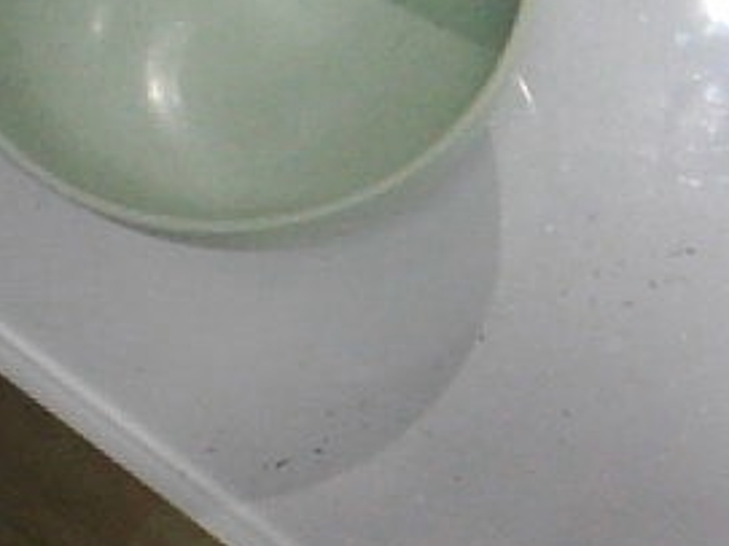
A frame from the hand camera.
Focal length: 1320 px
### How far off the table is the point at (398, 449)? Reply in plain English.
Its height is 0.0 centimetres.

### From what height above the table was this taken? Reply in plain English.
It's 31.3 centimetres up.

